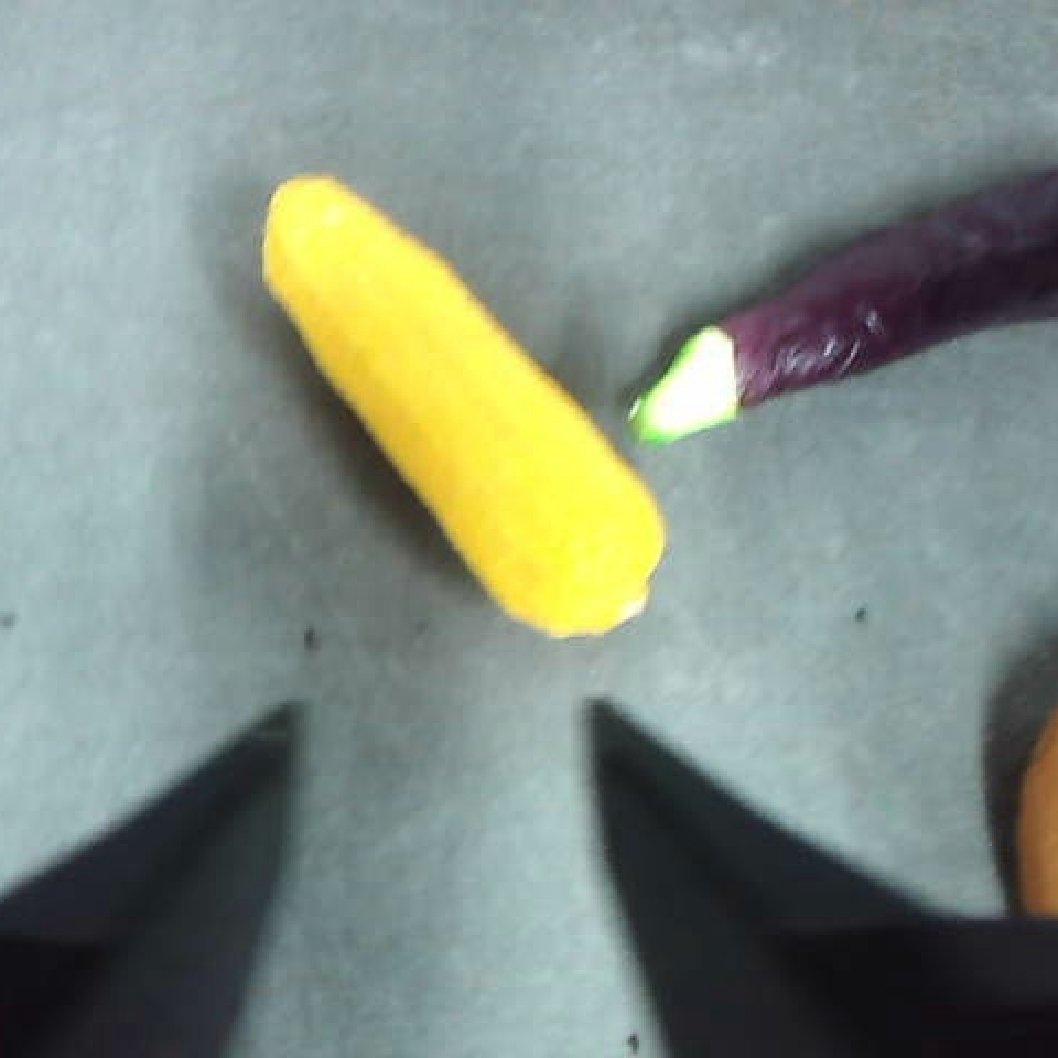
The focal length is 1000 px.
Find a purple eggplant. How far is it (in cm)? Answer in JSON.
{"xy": [1037, 247], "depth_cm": 26.1}
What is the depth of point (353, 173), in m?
0.285
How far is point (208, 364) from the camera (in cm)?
26.8
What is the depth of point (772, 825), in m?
0.096
